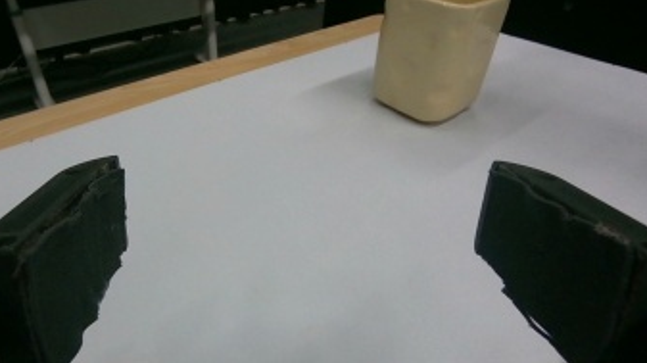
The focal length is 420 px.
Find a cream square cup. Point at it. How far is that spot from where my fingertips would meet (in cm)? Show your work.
Where the fingertips would meet: at (298, 193), depth ~ 11.4 cm
Cream square cup: at (444, 12), depth ~ 32.7 cm
Forward = object depth - fingertip depth = 32.7 - 11.4 = 21.3 cm
Right of the fingertips ~ 13.3 cm
Down from the fingertips ~ -12.8 cm
Distance = sqrt(forward**2 + right**2 + down**2) = sqrt(21.3**2 + 13.3**2 + (-12.8)**2) = 28.2 cm
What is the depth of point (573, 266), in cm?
7.1
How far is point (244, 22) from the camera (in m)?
2.54
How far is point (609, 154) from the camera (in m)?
0.35
